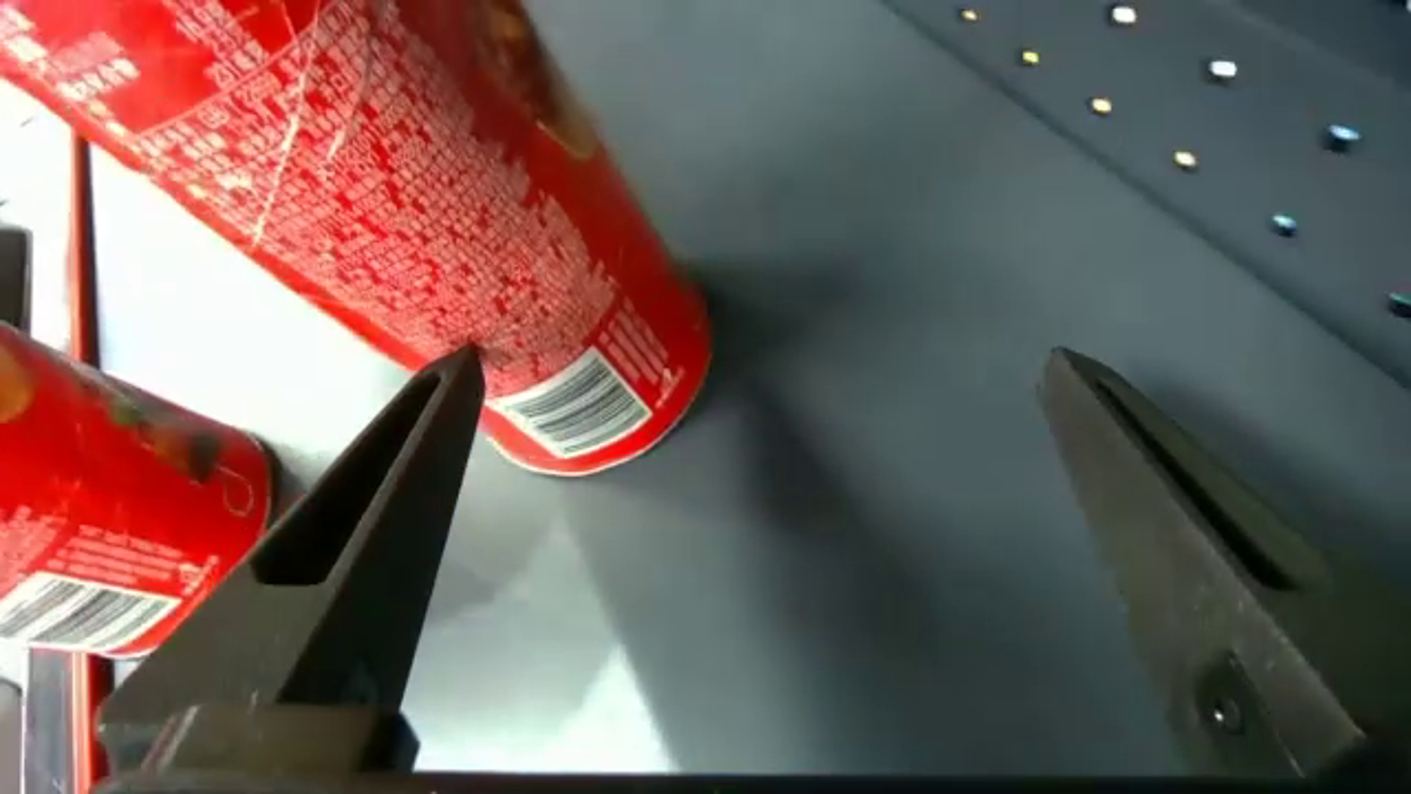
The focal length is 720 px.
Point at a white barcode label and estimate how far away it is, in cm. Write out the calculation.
Position in the image: (580, 409)
Edges: (528, 433), (625, 382)
Span in the image = sqrt((625 - 528)^2 + (433 - 382)^2) = 110 px
Actual span ≈ 2.4 cm
Distance = focal length * actual span / span in the image = 720 * 2.4 / 110 = 15.7 cm
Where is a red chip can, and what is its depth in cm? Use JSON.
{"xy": [135, 481], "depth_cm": 16.3}
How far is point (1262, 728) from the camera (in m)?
0.072
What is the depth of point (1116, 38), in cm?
15.4
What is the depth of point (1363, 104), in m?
0.120
